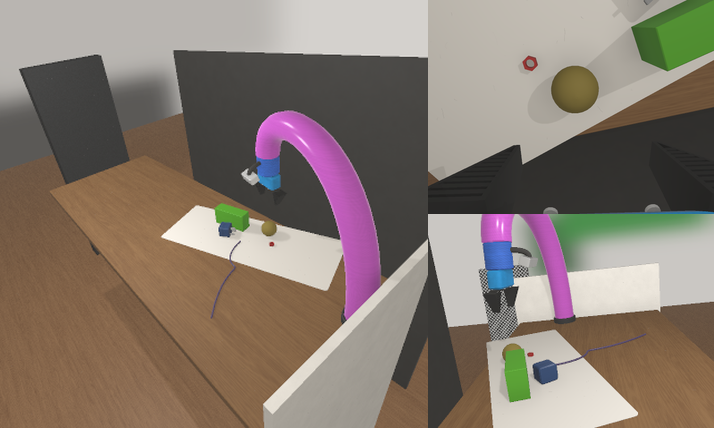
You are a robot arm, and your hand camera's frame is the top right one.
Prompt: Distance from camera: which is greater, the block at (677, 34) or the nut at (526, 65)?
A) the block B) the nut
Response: B

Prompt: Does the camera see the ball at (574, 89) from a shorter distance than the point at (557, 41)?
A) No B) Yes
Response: B

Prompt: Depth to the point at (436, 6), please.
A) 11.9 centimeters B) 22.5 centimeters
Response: B

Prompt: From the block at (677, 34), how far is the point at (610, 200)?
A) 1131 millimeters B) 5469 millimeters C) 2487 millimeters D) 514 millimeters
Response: D

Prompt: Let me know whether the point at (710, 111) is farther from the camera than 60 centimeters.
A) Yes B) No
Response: A

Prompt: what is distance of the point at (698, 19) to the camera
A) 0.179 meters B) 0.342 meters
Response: A

